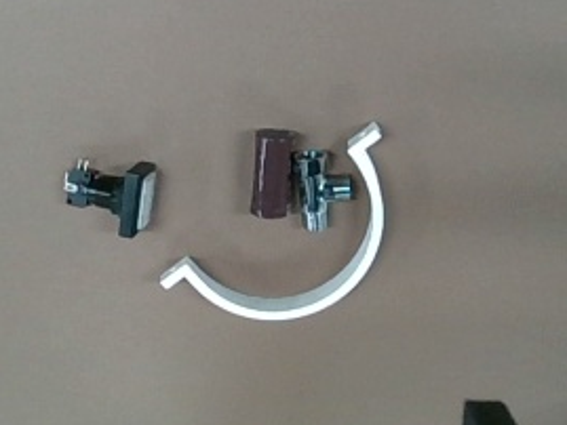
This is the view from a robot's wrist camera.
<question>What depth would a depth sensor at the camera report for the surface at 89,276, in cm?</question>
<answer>63.7</answer>
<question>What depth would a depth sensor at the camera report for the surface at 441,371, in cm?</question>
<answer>66.2</answer>
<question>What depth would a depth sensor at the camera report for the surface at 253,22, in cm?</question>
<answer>57.3</answer>
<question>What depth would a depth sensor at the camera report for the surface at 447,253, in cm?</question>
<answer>63.0</answer>
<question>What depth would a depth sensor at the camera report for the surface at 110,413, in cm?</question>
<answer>67.6</answer>
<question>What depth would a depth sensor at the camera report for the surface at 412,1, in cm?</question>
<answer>56.8</answer>
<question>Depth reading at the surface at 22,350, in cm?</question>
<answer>65.9</answer>
